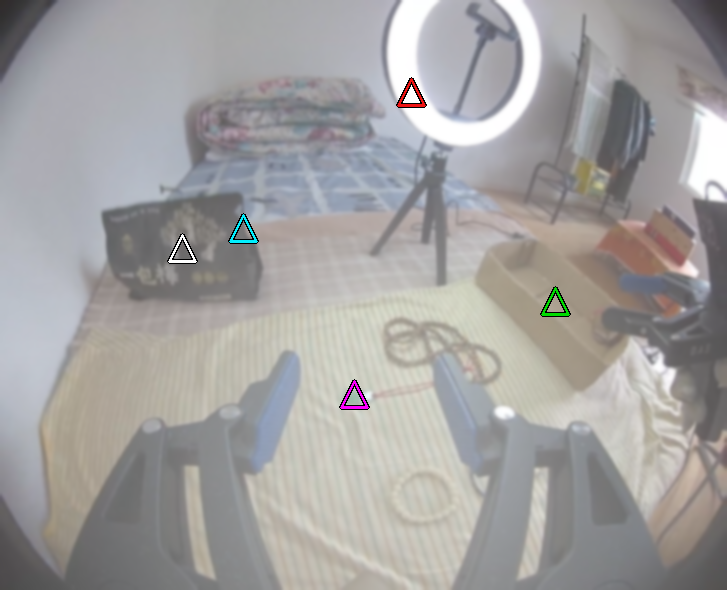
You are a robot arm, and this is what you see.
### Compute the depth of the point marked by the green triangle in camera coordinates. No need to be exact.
About 0.41 m from the camera.

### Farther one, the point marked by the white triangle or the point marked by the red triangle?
The point marked by the white triangle, I'd say.

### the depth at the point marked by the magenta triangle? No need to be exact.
Around 0.27 m.

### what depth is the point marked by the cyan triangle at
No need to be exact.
0.30 m.

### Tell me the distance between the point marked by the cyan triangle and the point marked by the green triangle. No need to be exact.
I get 0.50 m.

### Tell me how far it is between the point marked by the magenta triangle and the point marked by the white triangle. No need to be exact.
Best guess: 0.27 m.

